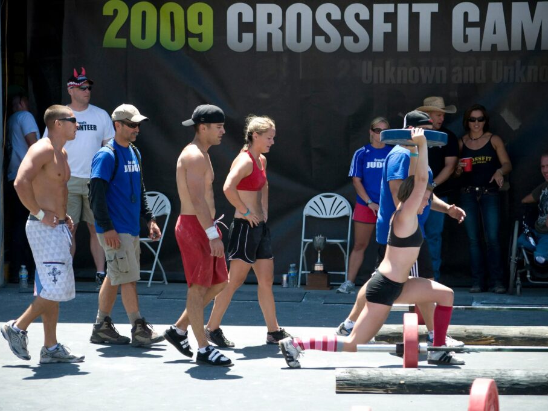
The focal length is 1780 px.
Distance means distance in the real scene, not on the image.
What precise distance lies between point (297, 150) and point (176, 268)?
2.05 metres

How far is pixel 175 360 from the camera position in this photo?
527 inches

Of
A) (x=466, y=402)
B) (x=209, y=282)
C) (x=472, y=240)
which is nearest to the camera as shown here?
(x=466, y=402)

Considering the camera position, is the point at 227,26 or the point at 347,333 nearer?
the point at 347,333

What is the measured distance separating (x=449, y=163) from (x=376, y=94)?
59.2 inches

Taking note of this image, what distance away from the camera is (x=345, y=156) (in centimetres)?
2060

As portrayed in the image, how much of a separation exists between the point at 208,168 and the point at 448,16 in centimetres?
761

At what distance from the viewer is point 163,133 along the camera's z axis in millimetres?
20904

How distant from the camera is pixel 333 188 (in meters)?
20.7

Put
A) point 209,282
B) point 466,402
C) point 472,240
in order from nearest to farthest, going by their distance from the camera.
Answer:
point 466,402 < point 209,282 < point 472,240

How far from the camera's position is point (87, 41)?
20903 millimetres

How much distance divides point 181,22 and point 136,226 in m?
6.33

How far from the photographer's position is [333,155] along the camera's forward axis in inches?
813

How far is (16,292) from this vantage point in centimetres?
1961

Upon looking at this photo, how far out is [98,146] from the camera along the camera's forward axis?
19.9 meters

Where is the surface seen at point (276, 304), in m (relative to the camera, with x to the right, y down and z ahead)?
(0.02, 1.02, 18.33)

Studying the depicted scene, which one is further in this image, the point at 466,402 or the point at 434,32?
the point at 434,32

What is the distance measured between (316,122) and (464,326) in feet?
25.1

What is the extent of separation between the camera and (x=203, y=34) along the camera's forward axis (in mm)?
20702

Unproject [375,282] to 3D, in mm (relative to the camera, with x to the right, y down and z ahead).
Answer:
(690, 524, 12118)

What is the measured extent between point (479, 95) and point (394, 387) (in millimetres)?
10603

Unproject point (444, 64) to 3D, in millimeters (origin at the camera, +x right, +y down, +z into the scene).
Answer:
(1937, -1598, 20190)
